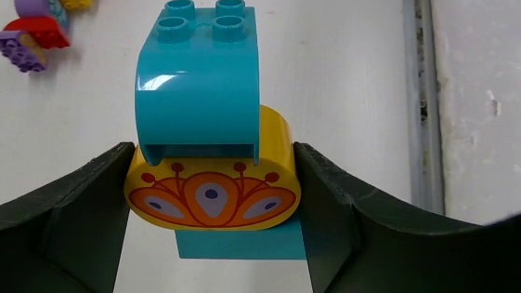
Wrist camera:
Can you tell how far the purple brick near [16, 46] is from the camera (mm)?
373 mm

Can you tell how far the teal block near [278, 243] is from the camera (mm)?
146 mm

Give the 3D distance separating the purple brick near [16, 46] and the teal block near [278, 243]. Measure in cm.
35.0 cm

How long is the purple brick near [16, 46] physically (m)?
0.061 m

